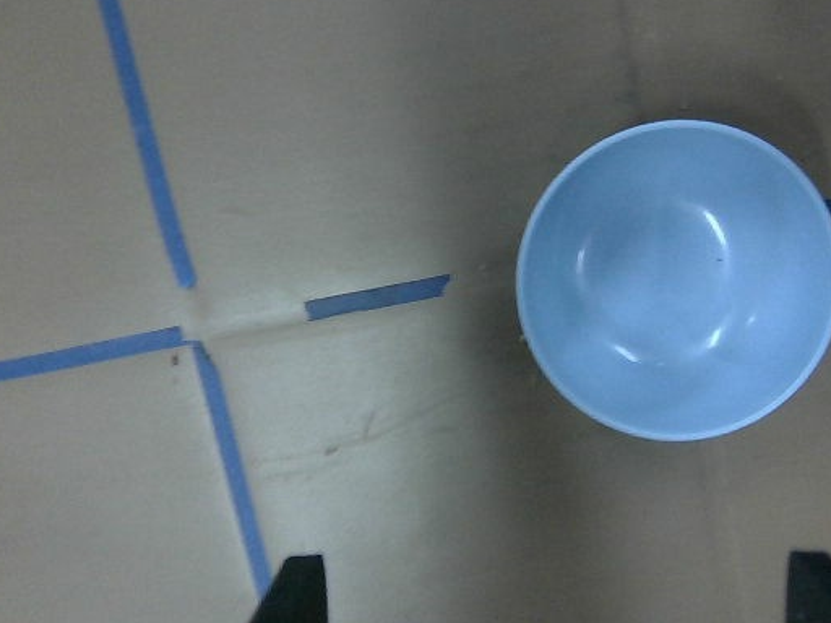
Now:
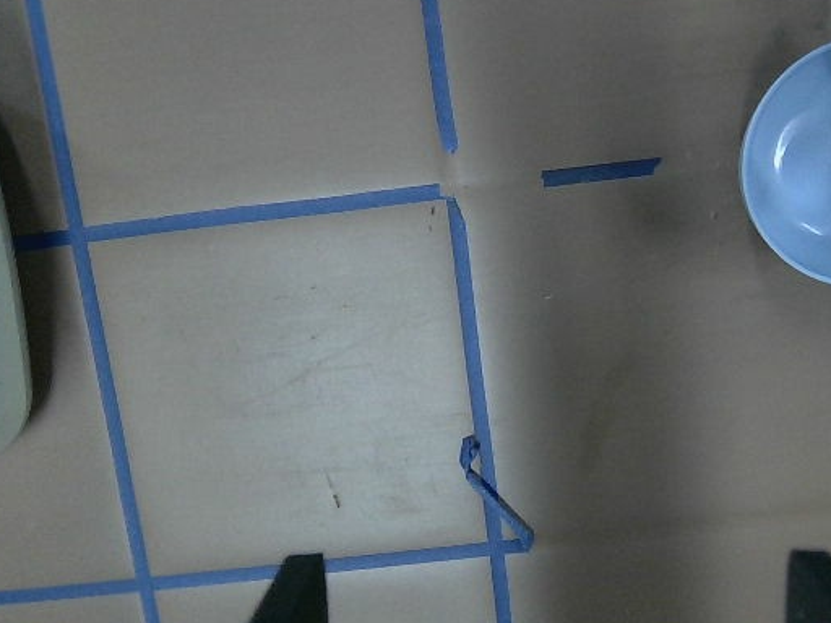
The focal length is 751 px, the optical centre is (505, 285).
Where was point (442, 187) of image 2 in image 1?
[183, 330]
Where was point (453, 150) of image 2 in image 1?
[191, 284]
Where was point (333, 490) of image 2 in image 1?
out of view
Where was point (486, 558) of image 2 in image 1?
out of view
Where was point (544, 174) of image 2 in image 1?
[308, 305]
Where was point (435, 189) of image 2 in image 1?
[175, 333]
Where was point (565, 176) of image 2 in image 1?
[335, 304]
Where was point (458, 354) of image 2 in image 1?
[227, 529]
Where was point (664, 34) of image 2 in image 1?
[436, 124]
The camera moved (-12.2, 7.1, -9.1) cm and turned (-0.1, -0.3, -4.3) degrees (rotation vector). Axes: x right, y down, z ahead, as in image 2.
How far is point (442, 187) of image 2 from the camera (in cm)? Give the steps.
In image 1: (183, 330)
Lens distortion: small
Corrected for the turn = (183, 330) rotated by (0.1, 0.3, 4.3) degrees = (185, 305)
Shift in x = 185 - 442 = -257 px
Pixels from centre = 185 - 505 = -320 px
Depth = (focal length × move right - pixels from centre × move ahead) / shift = (751 × (-12.2) - (-320) × (-9.1)) / (-257) = (-9162.2 - 2912) / (-257) = -12074.2 / (-257) = 47.0 cm
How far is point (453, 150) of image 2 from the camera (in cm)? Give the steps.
In image 1: (191, 284)
Lens distortion: small
Corrected for the turn = (191, 284) rotated by (0.1, 0.3, 4.3) degrees = (197, 259)
Shift in x = 197 - 453 = -256 px
Pixels from centre = 197 - 505 = -308 px
Depth = (focal length × move right - pixels from centre × move ahead) / shift = (751 × (-12.2) - (-308) × (-9.1)) / (-256) = (-9162.2 - 2802.8) / (-256) = -11965 / (-256) = 46.7 cm
